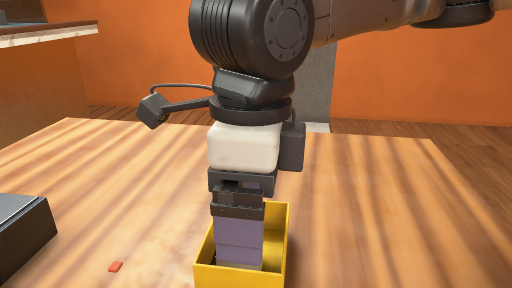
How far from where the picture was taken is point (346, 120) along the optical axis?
2892mm

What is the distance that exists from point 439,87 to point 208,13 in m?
2.995

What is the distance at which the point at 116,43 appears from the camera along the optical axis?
116.64 inches

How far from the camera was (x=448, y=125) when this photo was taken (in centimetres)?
278.9

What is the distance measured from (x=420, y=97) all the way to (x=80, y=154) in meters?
2.841

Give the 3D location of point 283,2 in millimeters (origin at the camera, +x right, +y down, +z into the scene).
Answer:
(18, -92, 204)

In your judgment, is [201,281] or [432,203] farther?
[432,203]

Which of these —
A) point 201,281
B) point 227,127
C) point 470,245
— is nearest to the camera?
point 227,127

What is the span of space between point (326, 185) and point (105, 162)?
0.394m

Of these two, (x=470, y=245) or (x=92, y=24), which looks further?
(x=92, y=24)

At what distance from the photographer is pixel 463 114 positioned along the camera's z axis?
277.1 cm

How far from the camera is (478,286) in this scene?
12.85 inches

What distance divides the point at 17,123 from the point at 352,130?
2.291 meters

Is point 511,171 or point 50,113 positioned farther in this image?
point 511,171

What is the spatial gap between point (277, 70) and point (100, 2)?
10.525 ft

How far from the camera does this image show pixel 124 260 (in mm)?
356

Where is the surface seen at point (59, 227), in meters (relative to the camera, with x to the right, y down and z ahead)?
(-0.255, 0.109, 0.407)

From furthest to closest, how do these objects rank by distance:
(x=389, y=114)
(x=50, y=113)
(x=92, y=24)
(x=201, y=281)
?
(x=389, y=114) > (x=92, y=24) > (x=50, y=113) > (x=201, y=281)

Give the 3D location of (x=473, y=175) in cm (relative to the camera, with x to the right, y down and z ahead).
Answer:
(138.5, 20.1, 199.4)

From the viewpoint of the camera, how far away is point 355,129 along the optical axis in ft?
8.833

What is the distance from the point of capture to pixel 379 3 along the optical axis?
0.308 metres

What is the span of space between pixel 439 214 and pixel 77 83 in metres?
2.045

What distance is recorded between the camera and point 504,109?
2.704 meters
